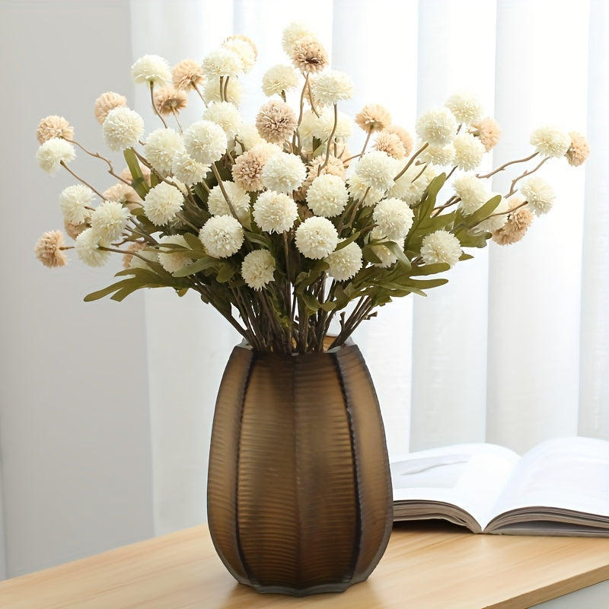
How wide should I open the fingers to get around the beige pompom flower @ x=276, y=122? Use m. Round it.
The estimated width of the beige pompom flower @ x=276, y=122 is 0.04 m.
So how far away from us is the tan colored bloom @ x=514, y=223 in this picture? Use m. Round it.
The tan colored bloom @ x=514, y=223 has a depth from the camera of 1.31 m.
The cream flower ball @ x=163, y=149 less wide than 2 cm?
no
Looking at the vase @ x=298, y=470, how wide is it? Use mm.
The span of the vase @ x=298, y=470 from edge to edge is 175 mm.
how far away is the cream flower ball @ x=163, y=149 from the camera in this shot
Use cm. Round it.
In this image, the depth of the cream flower ball @ x=163, y=149 is roughly 122 cm.
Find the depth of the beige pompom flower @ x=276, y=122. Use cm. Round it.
In this image, the depth of the beige pompom flower @ x=276, y=122 is roughly 120 cm.
